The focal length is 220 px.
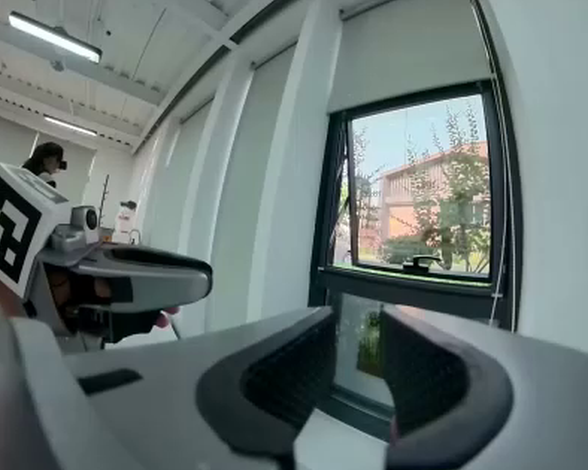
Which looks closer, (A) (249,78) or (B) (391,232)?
(B) (391,232)

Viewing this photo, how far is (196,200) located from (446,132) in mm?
1506

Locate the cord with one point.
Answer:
[506,215]

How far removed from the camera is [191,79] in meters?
2.22

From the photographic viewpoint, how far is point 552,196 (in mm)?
238

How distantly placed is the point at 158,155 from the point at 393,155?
3126 mm

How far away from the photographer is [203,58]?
68.85 inches

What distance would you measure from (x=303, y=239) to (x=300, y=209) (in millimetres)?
123

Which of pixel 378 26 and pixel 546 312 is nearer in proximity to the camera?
pixel 546 312

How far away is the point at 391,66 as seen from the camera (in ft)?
2.38

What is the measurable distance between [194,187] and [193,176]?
0.11 metres

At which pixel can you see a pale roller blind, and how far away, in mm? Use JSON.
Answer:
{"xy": [414, 44], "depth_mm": 648}

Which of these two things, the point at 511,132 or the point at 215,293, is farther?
the point at 215,293

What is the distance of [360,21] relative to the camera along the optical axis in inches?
34.28

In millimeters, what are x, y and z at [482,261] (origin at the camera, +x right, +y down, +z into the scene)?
(703, 133, 674)

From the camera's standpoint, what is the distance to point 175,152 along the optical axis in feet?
9.06

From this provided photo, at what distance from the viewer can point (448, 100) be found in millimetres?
691

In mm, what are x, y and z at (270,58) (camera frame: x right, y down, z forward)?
(-255, -1357, 1485)

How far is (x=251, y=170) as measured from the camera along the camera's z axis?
138.1 centimetres
